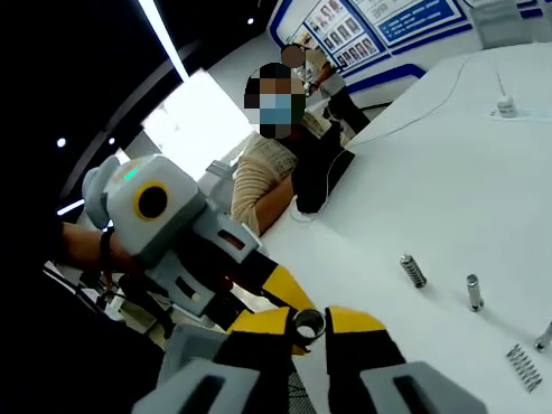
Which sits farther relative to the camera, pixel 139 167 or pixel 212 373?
pixel 139 167

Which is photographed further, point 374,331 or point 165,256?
point 165,256

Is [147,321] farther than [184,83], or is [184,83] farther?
[184,83]

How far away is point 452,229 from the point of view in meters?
0.248

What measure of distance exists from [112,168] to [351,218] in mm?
406

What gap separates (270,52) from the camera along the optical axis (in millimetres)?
4218

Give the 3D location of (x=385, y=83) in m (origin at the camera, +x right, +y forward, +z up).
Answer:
(1.464, 2.672, 1.718)

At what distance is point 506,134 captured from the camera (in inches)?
9.82

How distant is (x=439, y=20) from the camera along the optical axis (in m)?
1.245

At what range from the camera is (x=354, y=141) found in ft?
2.421

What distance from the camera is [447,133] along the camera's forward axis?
39.2cm

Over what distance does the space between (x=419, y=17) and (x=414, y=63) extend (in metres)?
0.639

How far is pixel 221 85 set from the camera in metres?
4.199

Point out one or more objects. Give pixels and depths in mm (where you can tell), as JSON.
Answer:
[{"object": "loose spring", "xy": [524, 367]}, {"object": "person", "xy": [278, 160], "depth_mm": 705}]

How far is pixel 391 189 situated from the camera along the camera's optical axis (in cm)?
41.2

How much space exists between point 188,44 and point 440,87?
4.082m

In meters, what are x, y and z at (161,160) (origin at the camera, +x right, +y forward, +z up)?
(-0.079, 0.146, 0.030)

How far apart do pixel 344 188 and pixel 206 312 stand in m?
0.476
